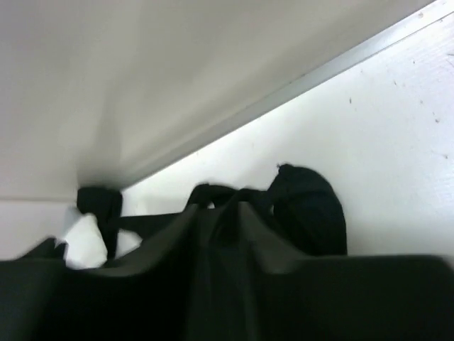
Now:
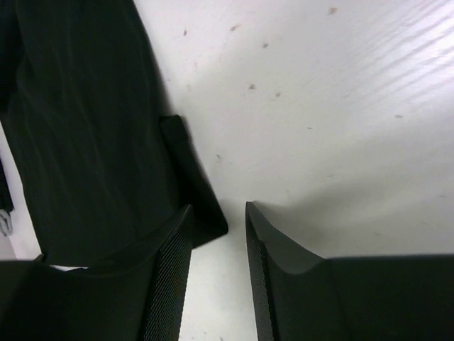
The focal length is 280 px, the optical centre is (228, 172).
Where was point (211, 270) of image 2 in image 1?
out of view
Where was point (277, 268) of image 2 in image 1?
on the gripper
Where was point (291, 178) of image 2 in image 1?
out of view
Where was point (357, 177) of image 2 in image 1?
out of view
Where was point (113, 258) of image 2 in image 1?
on the gripper
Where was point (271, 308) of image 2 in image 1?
on the gripper
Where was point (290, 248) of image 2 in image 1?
on the gripper
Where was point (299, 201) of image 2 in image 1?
out of view
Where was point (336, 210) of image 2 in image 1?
out of view
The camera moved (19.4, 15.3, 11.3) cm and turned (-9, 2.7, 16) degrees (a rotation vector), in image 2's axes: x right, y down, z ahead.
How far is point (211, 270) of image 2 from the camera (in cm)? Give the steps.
Match in image 1: out of view, so can't triangulate
Depth ~ 18.5 cm
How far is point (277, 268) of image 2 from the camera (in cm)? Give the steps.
Match in image 1: it moves with the camera, so can't triangulate
Depth ~ 6.5 cm
